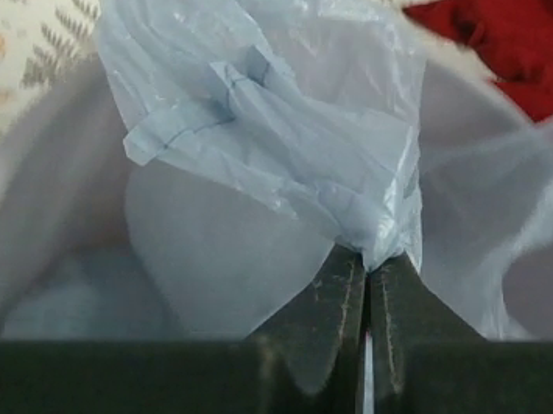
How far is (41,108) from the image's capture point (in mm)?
199

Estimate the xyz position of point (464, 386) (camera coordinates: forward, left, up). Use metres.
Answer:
(0.033, -0.009, -0.009)

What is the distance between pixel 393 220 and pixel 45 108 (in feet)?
0.384

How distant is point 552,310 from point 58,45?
0.392 metres

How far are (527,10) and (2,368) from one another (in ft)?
2.631

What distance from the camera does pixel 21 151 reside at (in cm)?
19.3

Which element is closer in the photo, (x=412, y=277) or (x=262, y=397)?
(x=262, y=397)

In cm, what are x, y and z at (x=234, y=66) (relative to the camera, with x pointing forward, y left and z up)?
(14.7, 0.9, 3.1)

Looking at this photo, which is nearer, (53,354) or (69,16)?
(53,354)

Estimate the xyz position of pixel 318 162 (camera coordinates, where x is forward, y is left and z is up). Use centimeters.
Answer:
(13.5, -0.9, 0.9)

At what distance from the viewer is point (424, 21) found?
2.205 ft

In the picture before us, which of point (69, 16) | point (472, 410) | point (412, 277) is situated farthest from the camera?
point (69, 16)

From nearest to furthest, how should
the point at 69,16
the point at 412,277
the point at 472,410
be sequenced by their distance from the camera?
1. the point at 472,410
2. the point at 412,277
3. the point at 69,16

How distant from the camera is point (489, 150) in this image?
0.875 ft

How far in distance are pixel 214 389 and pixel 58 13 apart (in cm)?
53.2

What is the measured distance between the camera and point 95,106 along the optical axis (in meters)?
0.220

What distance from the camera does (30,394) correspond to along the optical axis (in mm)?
36

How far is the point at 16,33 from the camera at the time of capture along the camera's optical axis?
500mm

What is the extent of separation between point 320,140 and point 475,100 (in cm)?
16.0

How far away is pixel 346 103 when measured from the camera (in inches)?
5.71

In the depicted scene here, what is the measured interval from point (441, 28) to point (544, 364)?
691 millimetres

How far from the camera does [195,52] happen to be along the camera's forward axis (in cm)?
14.8

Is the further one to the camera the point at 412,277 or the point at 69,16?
the point at 69,16
